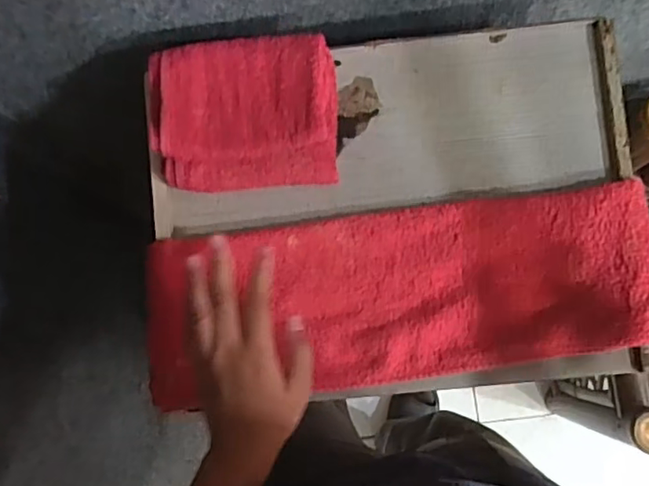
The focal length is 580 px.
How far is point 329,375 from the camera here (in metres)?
0.467

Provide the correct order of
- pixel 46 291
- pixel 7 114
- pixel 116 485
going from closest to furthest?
pixel 7 114 < pixel 46 291 < pixel 116 485

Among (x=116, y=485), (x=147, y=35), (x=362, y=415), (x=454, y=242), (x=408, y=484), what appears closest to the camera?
(x=408, y=484)

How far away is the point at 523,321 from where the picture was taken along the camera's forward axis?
45.2 centimetres

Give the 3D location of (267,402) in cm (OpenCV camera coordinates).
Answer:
(-3.9, 11.4, 40.5)

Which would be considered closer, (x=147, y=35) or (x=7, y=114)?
(x=147, y=35)

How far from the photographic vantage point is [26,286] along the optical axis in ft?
2.252

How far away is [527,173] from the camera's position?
0.482m

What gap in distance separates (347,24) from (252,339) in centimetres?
31.1

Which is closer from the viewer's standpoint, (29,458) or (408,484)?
(408,484)

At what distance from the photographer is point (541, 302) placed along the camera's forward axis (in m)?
0.454

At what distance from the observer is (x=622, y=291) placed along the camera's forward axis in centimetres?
44.4

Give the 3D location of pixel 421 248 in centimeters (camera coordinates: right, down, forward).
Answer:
(8.1, 0.6, 47.1)

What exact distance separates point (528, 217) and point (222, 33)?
31.1cm

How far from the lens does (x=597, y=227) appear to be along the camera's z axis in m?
0.456

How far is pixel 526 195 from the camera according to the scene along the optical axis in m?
0.468

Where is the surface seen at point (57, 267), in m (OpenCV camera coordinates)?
(-0.326, 0.034, 0.741)

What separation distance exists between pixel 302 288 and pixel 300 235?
44mm

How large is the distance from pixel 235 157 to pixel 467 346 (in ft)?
0.787

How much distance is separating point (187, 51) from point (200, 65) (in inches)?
0.66

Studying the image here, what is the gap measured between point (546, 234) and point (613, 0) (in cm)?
26.0

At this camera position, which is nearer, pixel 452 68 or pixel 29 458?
pixel 452 68

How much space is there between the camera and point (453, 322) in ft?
1.504
